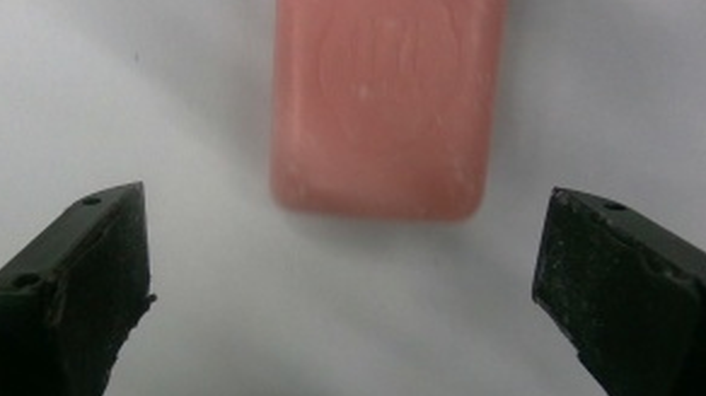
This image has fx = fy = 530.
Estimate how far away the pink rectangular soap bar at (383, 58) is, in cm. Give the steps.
Actual size ≈ 5.2 cm
Endpoints: (274, 55), (496, 63)
Apparent size = sqrt((496 - 274)^2 + (63 - 55)^2) = 222 px
Distance from the camera = focal length * actual size / apparent size = 530 * 5.2 / 222 = 12.4 cm
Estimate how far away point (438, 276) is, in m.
0.162
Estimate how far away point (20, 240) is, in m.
0.166
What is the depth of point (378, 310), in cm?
16.6
